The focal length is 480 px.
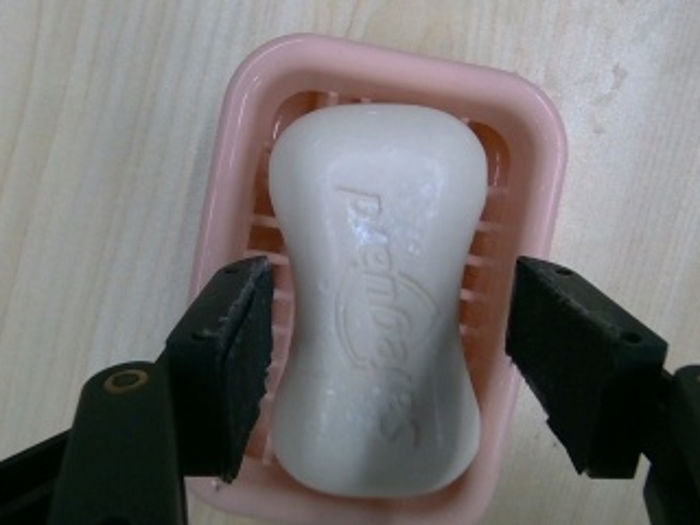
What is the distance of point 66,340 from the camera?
151 millimetres

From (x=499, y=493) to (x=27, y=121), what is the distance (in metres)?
0.191

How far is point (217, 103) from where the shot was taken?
0.473 feet

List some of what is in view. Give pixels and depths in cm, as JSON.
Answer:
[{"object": "soap", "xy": [379, 296], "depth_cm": 10.1}]

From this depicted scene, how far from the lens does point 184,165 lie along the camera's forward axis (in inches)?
5.74

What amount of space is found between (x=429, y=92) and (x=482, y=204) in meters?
0.033

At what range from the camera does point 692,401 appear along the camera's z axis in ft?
0.204

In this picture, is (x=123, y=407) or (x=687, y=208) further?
(x=687, y=208)

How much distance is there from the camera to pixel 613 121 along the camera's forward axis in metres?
0.145

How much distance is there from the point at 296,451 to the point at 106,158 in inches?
4.16

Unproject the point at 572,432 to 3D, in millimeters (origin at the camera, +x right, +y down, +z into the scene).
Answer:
(36, 28, 77)

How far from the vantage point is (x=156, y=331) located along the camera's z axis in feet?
0.493

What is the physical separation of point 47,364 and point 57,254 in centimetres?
3.6

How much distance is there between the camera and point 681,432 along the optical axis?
0.204 ft

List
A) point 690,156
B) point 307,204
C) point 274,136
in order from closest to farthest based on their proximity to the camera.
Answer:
1. point 307,204
2. point 274,136
3. point 690,156

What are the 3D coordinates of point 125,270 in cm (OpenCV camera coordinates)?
(-7.1, 0.2, 14.9)

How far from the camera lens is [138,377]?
67 mm

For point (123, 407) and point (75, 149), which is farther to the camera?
point (75, 149)
